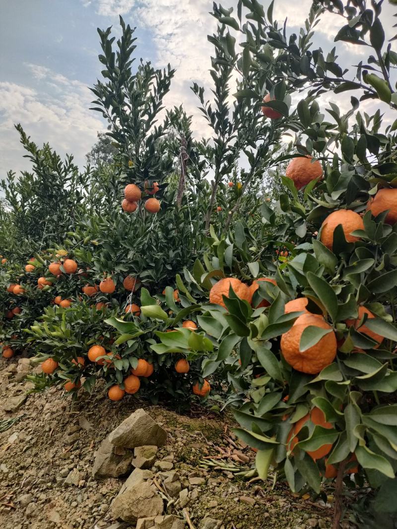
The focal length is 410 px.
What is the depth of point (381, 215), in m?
0.87
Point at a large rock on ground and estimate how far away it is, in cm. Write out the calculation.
Position in the image: (138, 432)
Edge pixels: (110, 434), (165, 430)
Span in pixels = √((165 - 110)² + (434 - 430)²) = 55 px
True span ≈ 20.0 cm
Distance = focal length × true span / span in pixels = 410 × 20.0 / 55 = 149.1 cm
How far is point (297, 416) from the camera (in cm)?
78.2
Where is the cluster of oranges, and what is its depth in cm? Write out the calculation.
Position in the image: (137, 196)
Edge pixels: (123, 200), (156, 198)
Span in pixels = √((156 - 123)² + (200 - 198)²) = 33 px
True span ≈ 15.2 cm
Distance = focal length × true span / span in pixels = 410 × 15.2 / 33 = 188.8 cm
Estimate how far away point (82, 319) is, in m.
1.76
